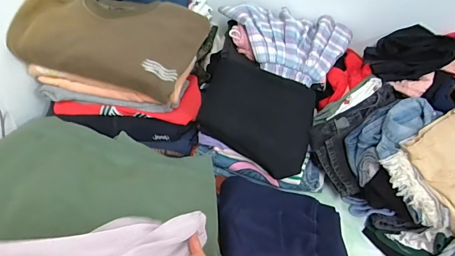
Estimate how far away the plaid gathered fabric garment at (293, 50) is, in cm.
99.5
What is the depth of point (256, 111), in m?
0.841
